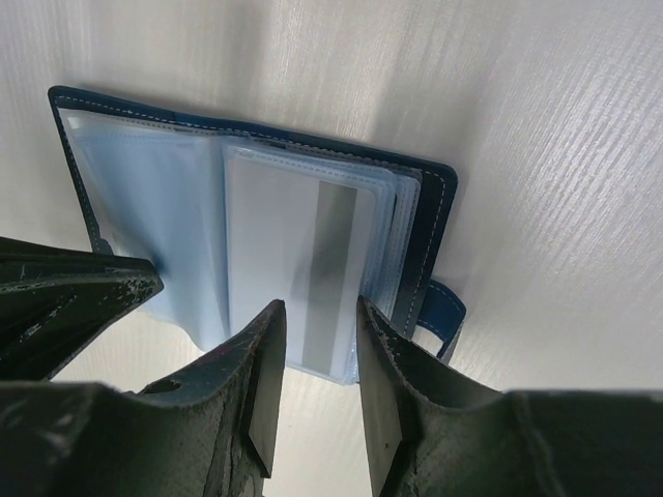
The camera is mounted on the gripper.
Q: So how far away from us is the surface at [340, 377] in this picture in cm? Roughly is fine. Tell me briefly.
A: Somewhere near 18 centimeters.
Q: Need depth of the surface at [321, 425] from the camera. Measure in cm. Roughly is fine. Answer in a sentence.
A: The depth is 21 centimeters.
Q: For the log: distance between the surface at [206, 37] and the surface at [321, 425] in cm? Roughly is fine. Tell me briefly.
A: Roughly 18 centimeters in a straight line.
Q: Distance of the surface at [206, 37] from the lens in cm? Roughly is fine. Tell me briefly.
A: Looks like 14 centimeters.
